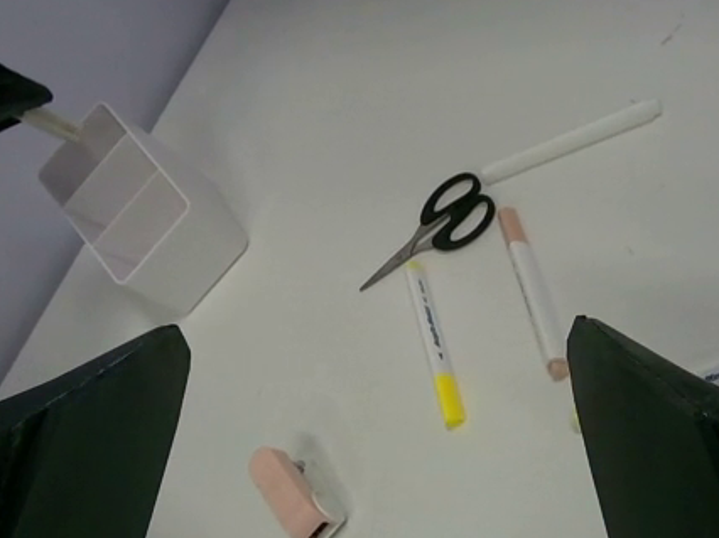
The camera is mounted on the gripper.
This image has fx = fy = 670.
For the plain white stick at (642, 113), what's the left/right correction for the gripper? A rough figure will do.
Right: 6 inches.

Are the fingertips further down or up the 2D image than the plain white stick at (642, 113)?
Down.

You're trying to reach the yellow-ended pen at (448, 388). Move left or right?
Right.

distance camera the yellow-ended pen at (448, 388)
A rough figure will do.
16 inches.

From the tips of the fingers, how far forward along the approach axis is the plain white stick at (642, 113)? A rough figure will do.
10 inches.

